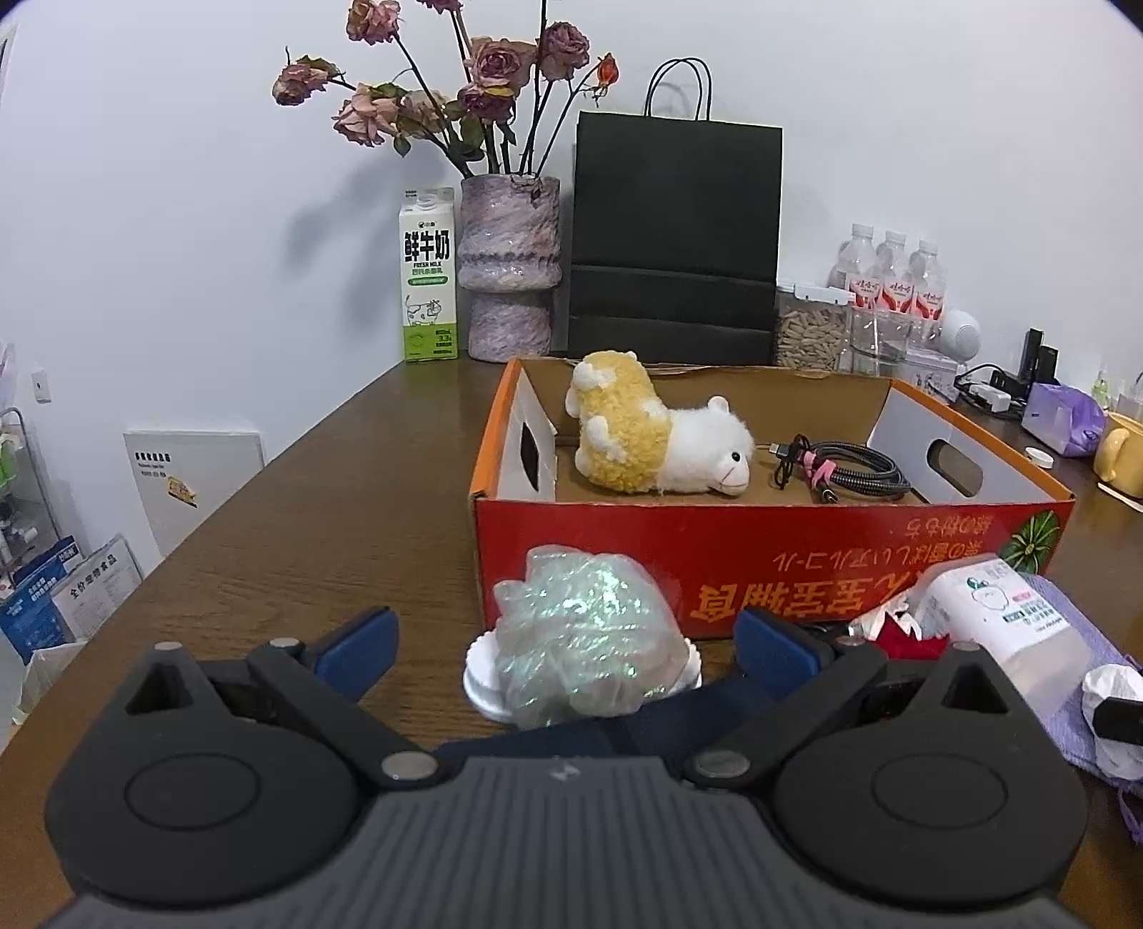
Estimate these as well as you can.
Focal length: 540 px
1. The dark pouch at pixel column 572, row 737 needs to end up where the plush sheep at pixel column 665, row 444 is; how far left/right, up/down and forward/back should it go by the camera's axes?
a) left 6.0cm, then down 10.2cm, then forward 17.7cm b) right 6.0cm, then up 10.2cm, then forward 17.7cm c) right 6.0cm, then down 10.2cm, then forward 17.7cm d) left 6.0cm, then up 10.2cm, then forward 17.7cm
b)
2. Relative to the dark pouch at pixel column 572, row 737, is the red cardboard box at pixel column 772, row 551 on the left or the right in the image?
a) left b) right
b)
3. Which way must the milk carton at pixel column 427, row 279 move to reach the plush sheep at pixel column 665, row 444, left or right?
a) left b) right
b)
